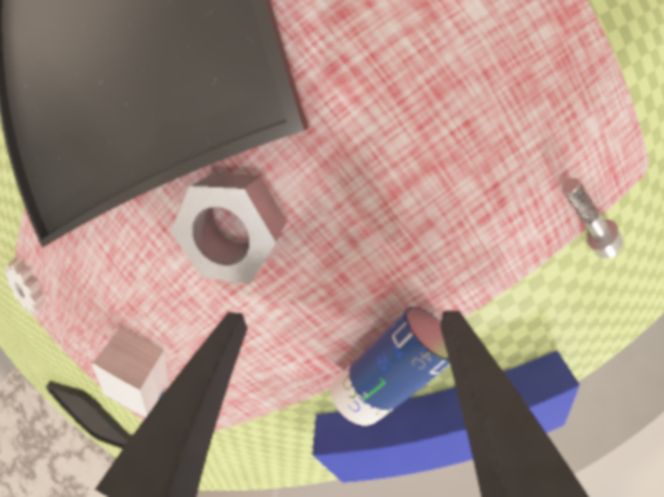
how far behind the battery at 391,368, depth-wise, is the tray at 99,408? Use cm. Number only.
11.6
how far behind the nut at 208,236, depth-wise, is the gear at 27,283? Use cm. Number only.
3.6
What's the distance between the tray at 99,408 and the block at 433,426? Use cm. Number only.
33.6
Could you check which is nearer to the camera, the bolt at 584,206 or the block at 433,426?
bolt
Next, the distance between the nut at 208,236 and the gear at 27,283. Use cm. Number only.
20.1
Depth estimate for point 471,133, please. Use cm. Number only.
10.5
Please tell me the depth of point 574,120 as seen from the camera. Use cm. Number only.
9.5
